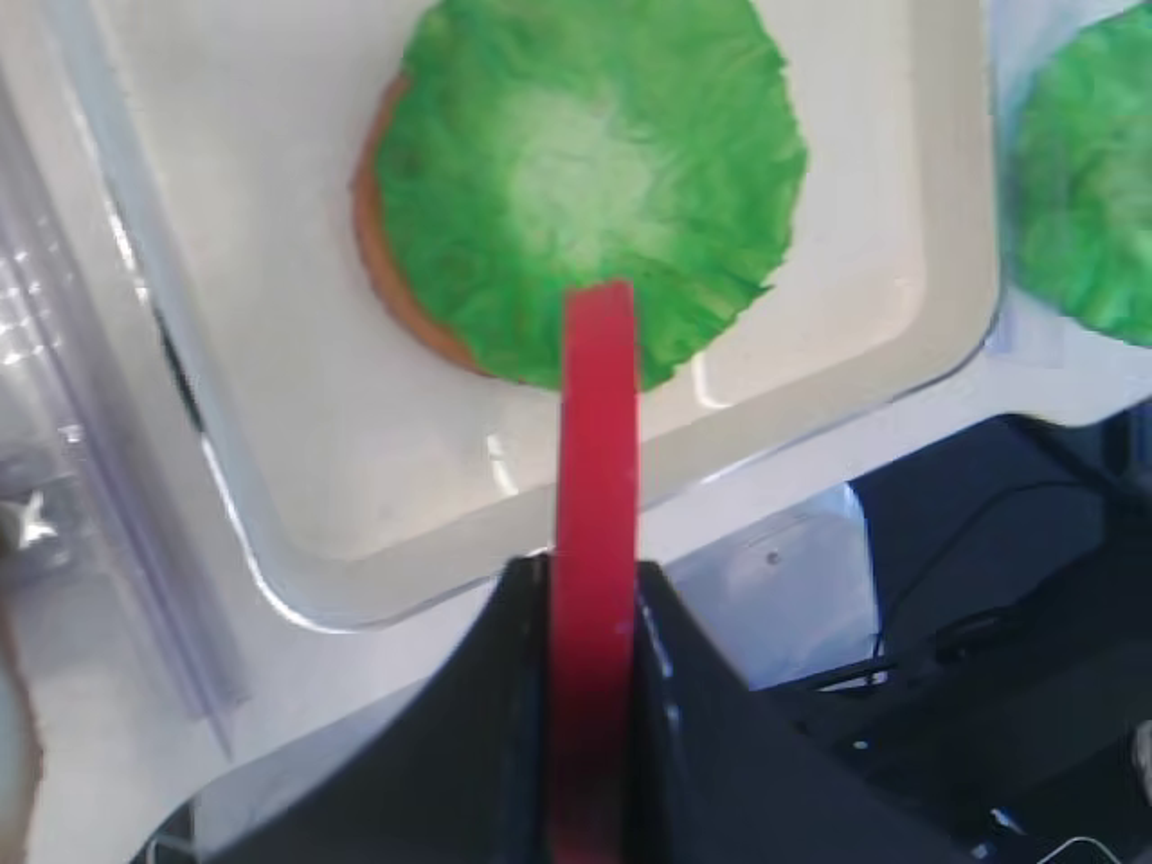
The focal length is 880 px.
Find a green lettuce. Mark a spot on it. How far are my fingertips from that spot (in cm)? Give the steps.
Where the fingertips would meet: at (585, 595), depth ≈ 12.1 cm
Green lettuce: at (584, 170), depth ≈ 23.0 cm
Ahead = object depth − fingertip depth = 23.0 − 12.1 = 10.9 cm
Right of the fingertips ≈ 0.1 cm
Down from the fingertips ≈ -8.6 cm
Straight-line distance = √(ahead² + right² + down²) = √(10.9² + 0.1² + (-8.6)²) = 13.9 cm
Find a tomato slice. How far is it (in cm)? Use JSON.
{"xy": [594, 413], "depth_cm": 8.9}
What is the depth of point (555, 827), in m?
0.086
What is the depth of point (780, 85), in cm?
24.0
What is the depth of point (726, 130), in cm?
24.0
